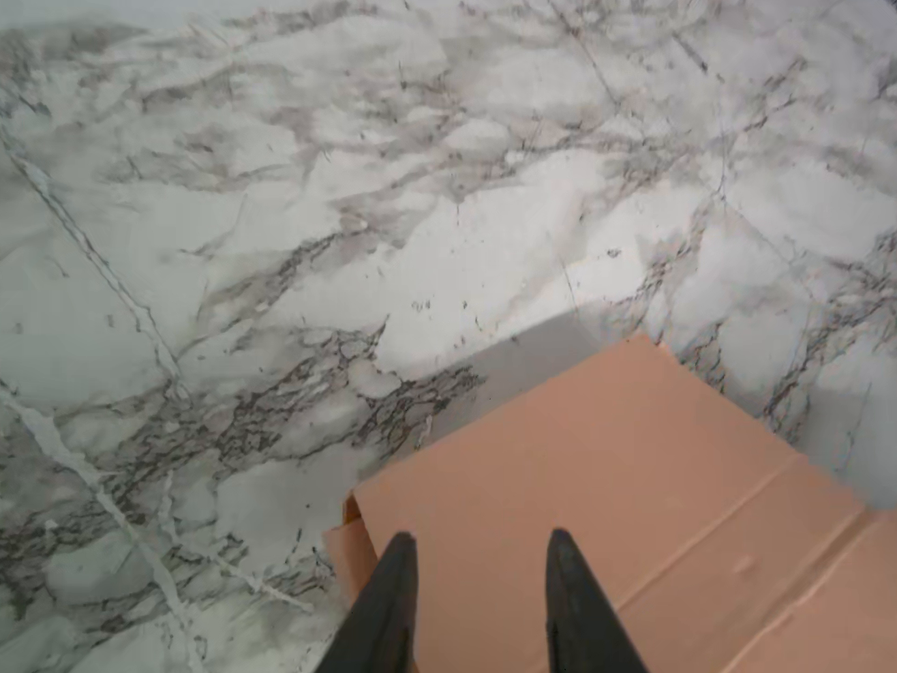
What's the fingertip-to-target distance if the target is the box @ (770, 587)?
Close to 9.2 cm.

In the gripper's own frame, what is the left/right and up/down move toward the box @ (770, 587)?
The gripper should go 8.2 cm right and 3.7 cm down.

